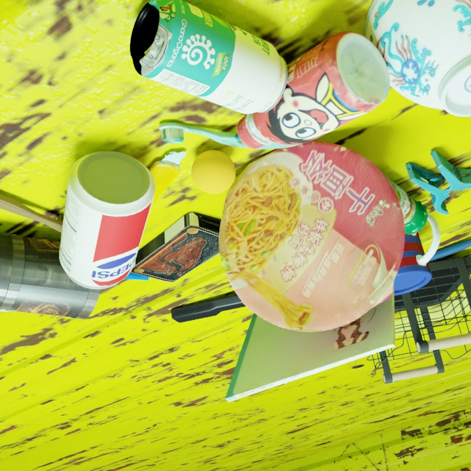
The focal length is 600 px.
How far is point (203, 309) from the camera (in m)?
0.861
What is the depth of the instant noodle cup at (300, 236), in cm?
59.2
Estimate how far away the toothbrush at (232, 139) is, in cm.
53.2
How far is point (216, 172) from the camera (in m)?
0.530
